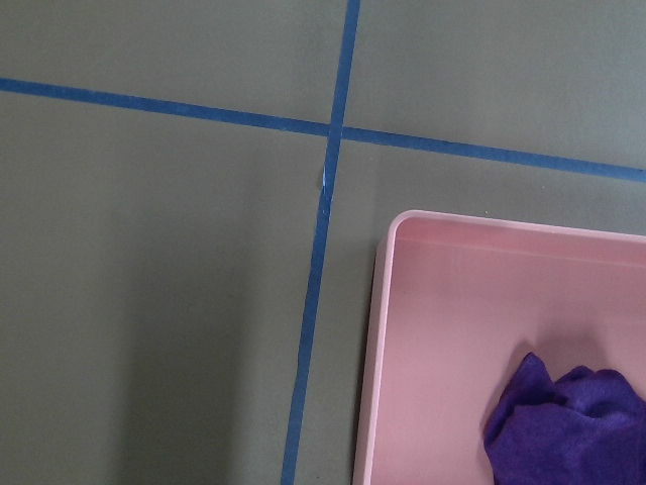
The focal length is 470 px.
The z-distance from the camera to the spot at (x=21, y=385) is 34.7 centimetres.
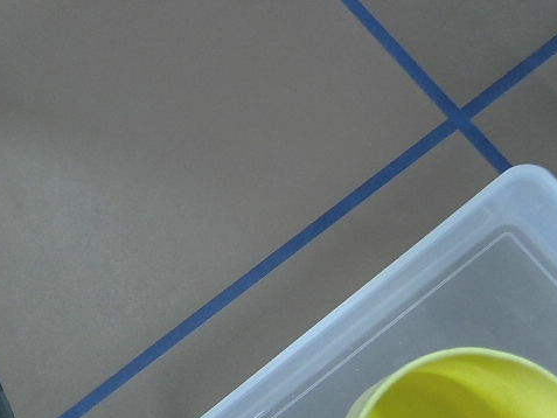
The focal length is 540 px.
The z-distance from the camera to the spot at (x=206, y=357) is 32.4 centimetres.
